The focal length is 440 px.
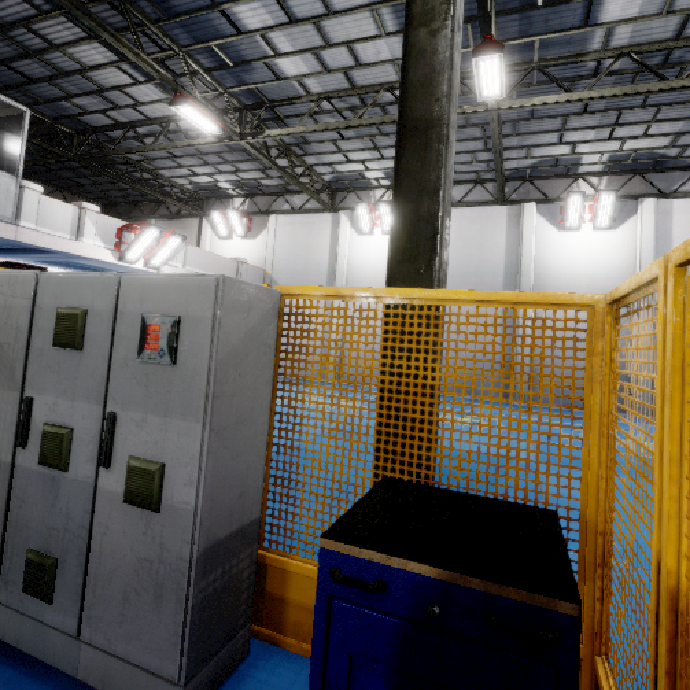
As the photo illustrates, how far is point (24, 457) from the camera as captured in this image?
2.66 metres

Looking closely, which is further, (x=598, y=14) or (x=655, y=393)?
(x=598, y=14)

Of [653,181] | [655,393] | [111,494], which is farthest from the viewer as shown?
[653,181]

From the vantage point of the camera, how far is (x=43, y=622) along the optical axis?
8.39 ft

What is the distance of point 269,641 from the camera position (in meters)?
2.89

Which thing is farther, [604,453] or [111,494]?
[111,494]

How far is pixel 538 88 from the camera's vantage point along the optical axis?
1148cm

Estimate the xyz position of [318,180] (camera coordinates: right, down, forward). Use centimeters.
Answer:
(-118, -745, 1908)

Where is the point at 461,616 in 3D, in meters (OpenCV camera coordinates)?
(0.35, 0.81, 1.41)

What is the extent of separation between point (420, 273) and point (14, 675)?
11.3 ft

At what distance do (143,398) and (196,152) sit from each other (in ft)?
58.7

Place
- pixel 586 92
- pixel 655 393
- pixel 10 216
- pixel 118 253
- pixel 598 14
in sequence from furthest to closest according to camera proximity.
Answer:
1. pixel 118 253
2. pixel 10 216
3. pixel 586 92
4. pixel 598 14
5. pixel 655 393

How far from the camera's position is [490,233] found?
58.7ft

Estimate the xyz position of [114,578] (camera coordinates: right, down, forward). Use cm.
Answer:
(-120, 120, 238)

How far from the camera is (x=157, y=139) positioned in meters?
14.6

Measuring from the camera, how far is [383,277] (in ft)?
64.0

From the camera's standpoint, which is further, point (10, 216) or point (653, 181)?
point (653, 181)

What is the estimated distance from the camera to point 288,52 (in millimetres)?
10628

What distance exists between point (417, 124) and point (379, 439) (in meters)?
2.58

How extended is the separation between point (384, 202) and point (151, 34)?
34.2 ft

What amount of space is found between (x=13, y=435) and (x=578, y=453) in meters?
9.62

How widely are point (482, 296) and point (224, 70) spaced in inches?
492

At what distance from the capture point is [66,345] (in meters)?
2.53
